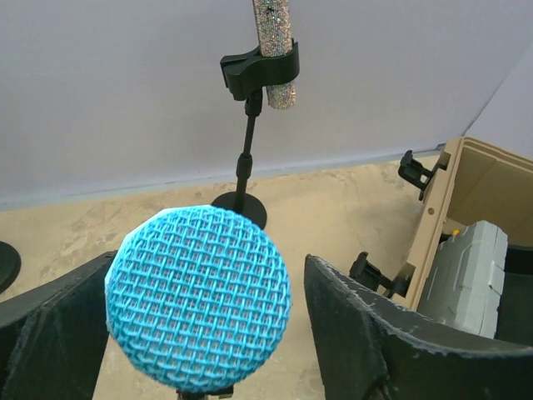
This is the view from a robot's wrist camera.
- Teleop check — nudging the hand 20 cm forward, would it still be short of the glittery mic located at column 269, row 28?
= yes
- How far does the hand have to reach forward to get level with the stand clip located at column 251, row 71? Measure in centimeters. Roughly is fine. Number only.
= 33
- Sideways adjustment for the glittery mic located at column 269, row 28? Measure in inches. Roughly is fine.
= right: 2
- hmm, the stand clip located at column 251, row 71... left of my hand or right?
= right
